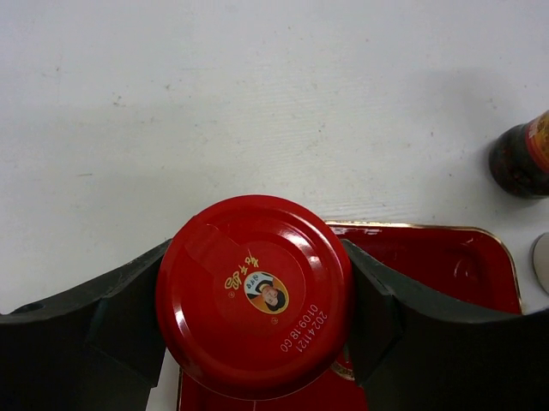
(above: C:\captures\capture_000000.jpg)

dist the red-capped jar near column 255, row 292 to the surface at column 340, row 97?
A string stretched from the red-capped jar near column 255, row 292 to the surface at column 340, row 97 would measure 24.1 cm.
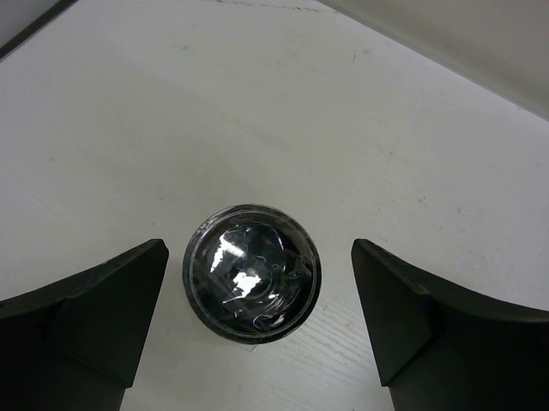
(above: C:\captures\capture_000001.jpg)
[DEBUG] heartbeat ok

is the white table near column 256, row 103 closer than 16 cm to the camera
no
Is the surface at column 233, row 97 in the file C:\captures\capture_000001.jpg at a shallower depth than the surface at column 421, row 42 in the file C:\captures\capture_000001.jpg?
yes
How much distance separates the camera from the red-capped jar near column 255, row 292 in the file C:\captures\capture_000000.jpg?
The estimated depth of the red-capped jar near column 255, row 292 in the file C:\captures\capture_000000.jpg from the camera is 10.6 cm.
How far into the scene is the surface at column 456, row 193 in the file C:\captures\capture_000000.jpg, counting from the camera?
Along the camera's viewing axis, the surface at column 456, row 193 in the file C:\captures\capture_000000.jpg is 28.3 cm out.
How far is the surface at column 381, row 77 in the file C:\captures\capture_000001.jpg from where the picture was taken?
The z-distance from the camera to the surface at column 381, row 77 in the file C:\captures\capture_000001.jpg is 40.1 cm.
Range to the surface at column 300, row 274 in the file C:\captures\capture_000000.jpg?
The surface at column 300, row 274 in the file C:\captures\capture_000000.jpg appears at a camera distance of 10.8 cm.
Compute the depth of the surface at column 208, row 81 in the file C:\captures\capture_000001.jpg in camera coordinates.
The surface at column 208, row 81 in the file C:\captures\capture_000001.jpg has a depth from the camera of 34.7 cm.
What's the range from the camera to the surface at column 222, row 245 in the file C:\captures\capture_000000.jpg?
In camera coordinates, the surface at column 222, row 245 in the file C:\captures\capture_000000.jpg has a depth of 11.0 cm.
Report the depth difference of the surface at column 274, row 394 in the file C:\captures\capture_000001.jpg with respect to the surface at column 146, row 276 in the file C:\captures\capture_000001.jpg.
Seen from the camera, the surface at column 274, row 394 in the file C:\captures\capture_000001.jpg lies further off than the surface at column 146, row 276 in the file C:\captures\capture_000001.jpg by about 12.0 cm.
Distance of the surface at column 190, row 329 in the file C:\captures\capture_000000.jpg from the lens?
The picture puts the surface at column 190, row 329 in the file C:\captures\capture_000000.jpg at a depth of 10.1 cm.
